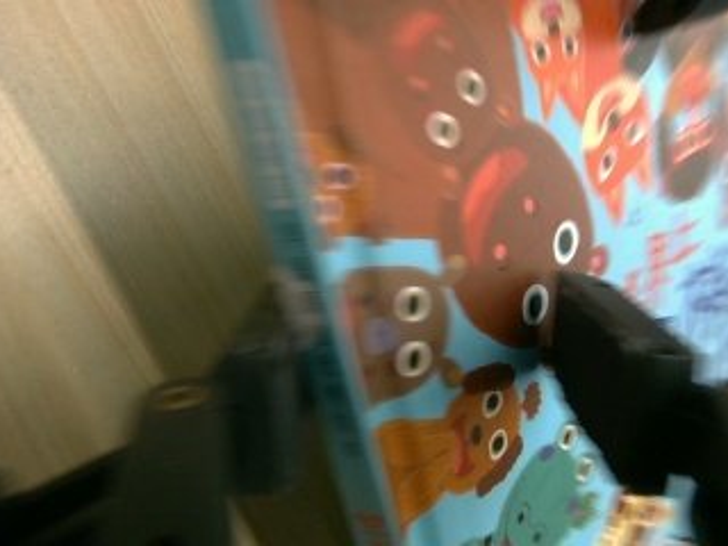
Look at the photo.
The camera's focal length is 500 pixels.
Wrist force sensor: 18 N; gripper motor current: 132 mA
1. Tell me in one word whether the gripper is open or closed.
Open
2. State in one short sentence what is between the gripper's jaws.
An illustrated children's book is between the gripper's jaws.
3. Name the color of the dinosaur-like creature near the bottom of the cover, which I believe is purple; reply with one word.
Green
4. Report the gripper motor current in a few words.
It reads 132 mA.
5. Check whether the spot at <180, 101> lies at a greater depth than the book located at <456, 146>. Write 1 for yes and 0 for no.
1
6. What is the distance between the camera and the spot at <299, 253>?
76 mm
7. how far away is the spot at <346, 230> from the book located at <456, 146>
26 mm
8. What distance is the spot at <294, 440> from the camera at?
75 mm
